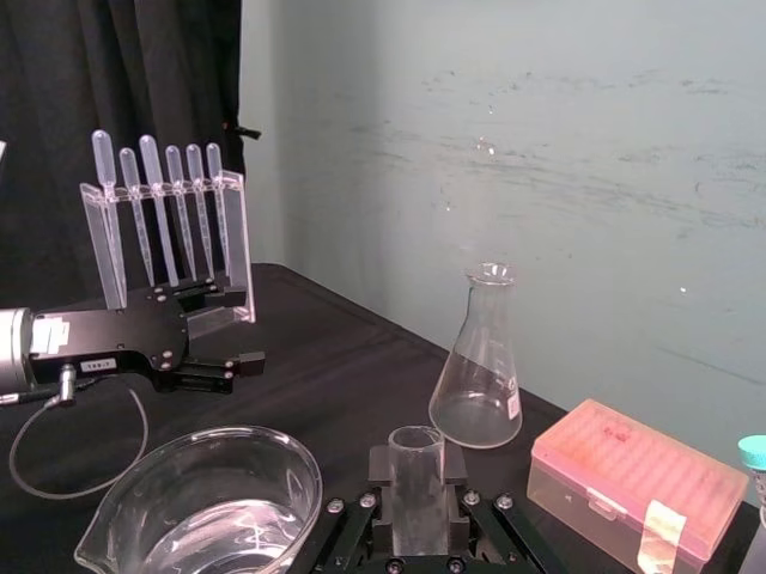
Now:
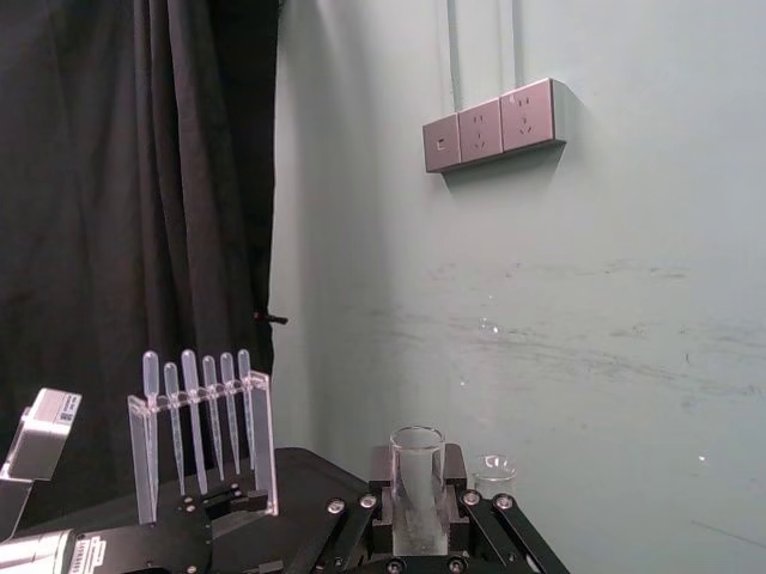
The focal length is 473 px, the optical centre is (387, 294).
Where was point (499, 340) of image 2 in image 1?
[494, 162]
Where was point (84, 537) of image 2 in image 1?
[43, 317]
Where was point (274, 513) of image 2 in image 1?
[251, 320]
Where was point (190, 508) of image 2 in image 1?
[161, 298]
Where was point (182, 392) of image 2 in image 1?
[144, 186]
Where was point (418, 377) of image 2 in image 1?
[401, 201]
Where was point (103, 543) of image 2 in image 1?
[66, 324]
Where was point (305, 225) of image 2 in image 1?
[280, 19]
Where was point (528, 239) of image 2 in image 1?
[545, 42]
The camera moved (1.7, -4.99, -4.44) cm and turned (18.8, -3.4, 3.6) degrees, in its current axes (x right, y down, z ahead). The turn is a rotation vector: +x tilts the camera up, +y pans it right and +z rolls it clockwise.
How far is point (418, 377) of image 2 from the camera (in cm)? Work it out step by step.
Match in image 1: (401, 201)
Lens distortion: small
Corrected for the turn = (401, 201) rotated by (-18.8, 3.4, -3.6) degrees = (428, 356)
Shift in y = 356 - 377 = -21 px
Pixels from centre = 356 - 294 = 62 px
Depth = (focal length * move down - pixels from centre * move ahead) / shift = (473 * (-4.99) - 62 * (-4.44)) / (-21) = (-2360.27 - (-275.28)) / (-21) = -2084.99 / (-21) = 99.3 cm
